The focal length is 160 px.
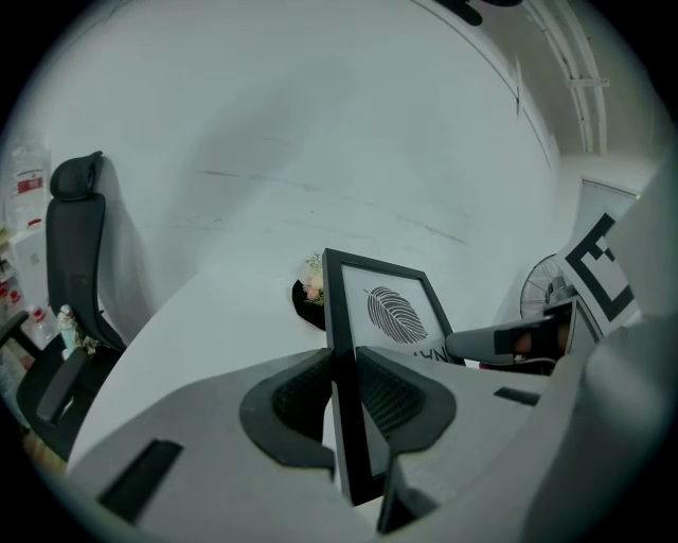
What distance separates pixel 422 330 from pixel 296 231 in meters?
0.426

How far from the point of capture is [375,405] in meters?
0.081

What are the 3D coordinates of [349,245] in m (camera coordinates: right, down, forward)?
(0.029, -0.082, 0.527)

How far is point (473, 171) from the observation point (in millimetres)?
513

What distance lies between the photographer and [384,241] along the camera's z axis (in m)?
0.553

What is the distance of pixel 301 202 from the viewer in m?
0.438

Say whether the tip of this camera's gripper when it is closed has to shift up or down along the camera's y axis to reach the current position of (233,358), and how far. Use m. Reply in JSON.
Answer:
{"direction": "down", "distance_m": 0.110}

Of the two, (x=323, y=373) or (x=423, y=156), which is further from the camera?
(x=423, y=156)

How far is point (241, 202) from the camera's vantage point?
394 mm

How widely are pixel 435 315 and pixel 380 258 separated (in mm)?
426

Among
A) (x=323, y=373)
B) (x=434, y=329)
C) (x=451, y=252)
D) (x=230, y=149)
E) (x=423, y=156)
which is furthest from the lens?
(x=451, y=252)

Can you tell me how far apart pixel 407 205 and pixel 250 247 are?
1.766ft

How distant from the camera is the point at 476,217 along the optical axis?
618mm

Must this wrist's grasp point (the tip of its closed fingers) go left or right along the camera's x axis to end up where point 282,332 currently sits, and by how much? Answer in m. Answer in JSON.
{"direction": "left", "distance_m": 0.139}

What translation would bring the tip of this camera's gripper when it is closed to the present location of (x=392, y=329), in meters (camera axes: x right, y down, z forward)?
(0.040, 0.001, 0.030)

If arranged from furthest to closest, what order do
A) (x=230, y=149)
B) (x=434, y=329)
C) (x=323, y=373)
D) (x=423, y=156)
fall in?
(x=423, y=156) > (x=230, y=149) > (x=434, y=329) > (x=323, y=373)

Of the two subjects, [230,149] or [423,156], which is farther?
[423,156]

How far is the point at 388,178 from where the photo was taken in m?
0.465

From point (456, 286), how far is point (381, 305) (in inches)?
33.95

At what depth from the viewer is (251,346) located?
0.281 m

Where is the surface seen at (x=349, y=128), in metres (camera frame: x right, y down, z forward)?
(0.025, -0.410, 0.377)

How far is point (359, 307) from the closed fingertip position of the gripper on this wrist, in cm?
3.8

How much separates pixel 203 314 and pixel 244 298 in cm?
11.5

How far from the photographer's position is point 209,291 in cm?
37.5

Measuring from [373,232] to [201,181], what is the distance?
21.89 inches

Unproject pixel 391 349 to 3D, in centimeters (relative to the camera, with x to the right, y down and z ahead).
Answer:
(4.5, 7.0, 13.0)
